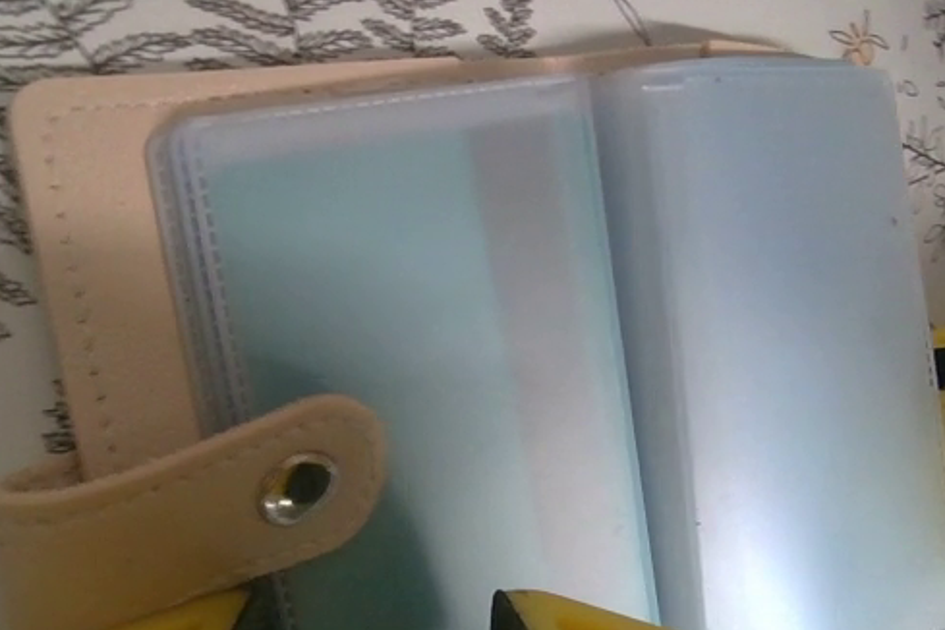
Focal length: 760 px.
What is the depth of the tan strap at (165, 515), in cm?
8.4
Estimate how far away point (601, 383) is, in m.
0.111
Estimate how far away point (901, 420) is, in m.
0.127
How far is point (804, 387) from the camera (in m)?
0.119
